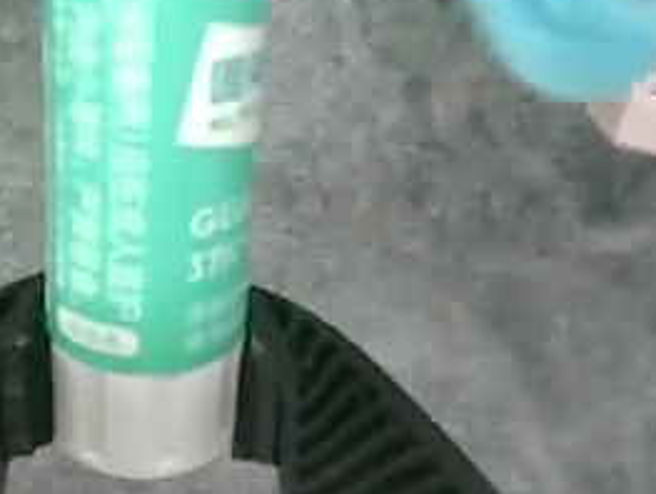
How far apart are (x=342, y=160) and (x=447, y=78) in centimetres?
2.4

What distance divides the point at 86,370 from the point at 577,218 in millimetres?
124

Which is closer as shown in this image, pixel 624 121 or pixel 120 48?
pixel 120 48

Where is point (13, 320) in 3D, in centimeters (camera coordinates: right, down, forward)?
(-3.3, 0.8, 11.7)

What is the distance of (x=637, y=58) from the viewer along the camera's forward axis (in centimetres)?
19.0

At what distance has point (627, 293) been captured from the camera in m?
0.22

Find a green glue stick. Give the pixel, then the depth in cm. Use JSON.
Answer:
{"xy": [145, 43], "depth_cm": 9.7}

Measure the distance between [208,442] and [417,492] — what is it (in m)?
0.03

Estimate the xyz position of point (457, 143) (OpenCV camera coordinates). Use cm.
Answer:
(2.3, -1.9, 20.6)

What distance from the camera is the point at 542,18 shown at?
18.8 cm

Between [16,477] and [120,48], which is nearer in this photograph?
[120,48]

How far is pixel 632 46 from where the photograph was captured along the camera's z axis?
0.620 feet

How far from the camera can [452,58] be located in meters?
0.20

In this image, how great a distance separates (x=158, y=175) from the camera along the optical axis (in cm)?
10.4

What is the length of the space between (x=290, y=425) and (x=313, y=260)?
3.97 inches

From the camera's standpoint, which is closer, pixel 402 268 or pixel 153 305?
pixel 153 305

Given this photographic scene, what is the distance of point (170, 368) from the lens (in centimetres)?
11.5

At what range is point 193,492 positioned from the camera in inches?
9.08
